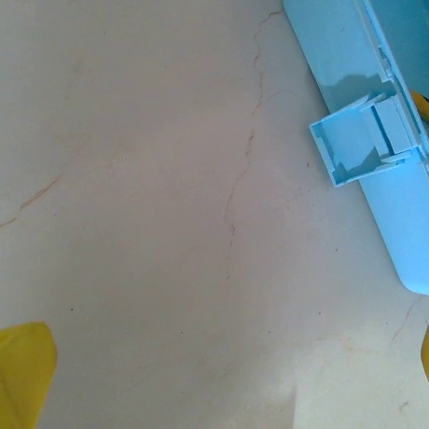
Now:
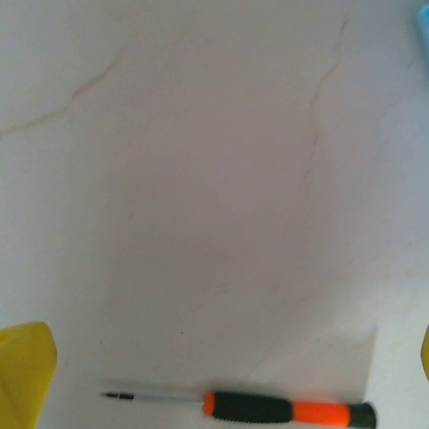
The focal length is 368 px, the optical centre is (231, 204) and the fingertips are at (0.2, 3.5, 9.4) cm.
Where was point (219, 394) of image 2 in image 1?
out of view
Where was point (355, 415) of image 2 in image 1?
out of view
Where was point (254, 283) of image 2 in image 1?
[183, 359]
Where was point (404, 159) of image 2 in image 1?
[308, 241]
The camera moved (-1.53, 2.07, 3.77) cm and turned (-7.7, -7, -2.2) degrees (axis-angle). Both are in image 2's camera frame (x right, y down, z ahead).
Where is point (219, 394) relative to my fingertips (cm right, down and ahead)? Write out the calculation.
In image 1: out of view, so can't triangulate
Depth ≈ 18.3 cm
Right of the camera = (x - centre x) * depth / focal length = (219 - 231) * 18.3 / 368 = -0.6 cm
Down from the camera = (y - centre y) * depth / focal length = (394 - 204) * 18.3 / 368 = 9.4 cm
From the fingertips = (right, down, depth) - fingertips = (-0.6, 9.4, 18.3) - (0.2, 3.5, 9.4) = (-0.8, 5.9, 8.9) cm
Between the fingers? no
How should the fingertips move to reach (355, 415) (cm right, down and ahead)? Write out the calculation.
In image 1: out of view, so can't triangulate
Depth ≈ 19.9 cm
Right of the camera = (x - centre x) * depth / focal length = (355 - 231) * 19.9 / 368 = 6.7 cm
Down from the camera = (y - centre y) * depth / focal length = (415 - 204) * 19.9 / 368 = 11.4 cm
From the fingertips = (right, down, depth) - fingertips = (6.7, 11.4, 19.9) - (0.2, 3.5, 9.4) = (6.5, 7.9, 10.5) cm
Between the fingers? no
